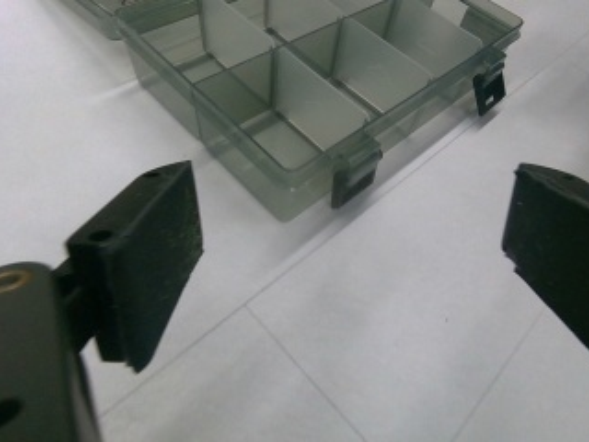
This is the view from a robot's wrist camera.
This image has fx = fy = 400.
Report the depth value at point (435, 131). Use millimetres. Answer in a sentence.
Along the camera's viewing axis, point (435, 131) is 234 mm out.

Looking at this photo, what's the depth of point (335, 37)? Use millimetres. Answer in a sentence.
By my estimate, point (335, 37) is 222 mm from the camera.

How much distance lies between point (197, 34) and point (405, 148), point to point? Use millimetres. Answer in a sentence.
A straight line from point (197, 34) to point (405, 148) would be 141 mm long.

Estimate how far point (335, 37) lies from point (339, 288) in the physical scene. Use millimetres. Answer in a sentence.
The distance from point (339, 288) to point (335, 37) is 140 mm.

In the actual world, point (70, 37) is how far from point (435, 131)? Use millimetres. Answer in a sentence.
The distance of point (70, 37) from point (435, 131) is about 226 mm.

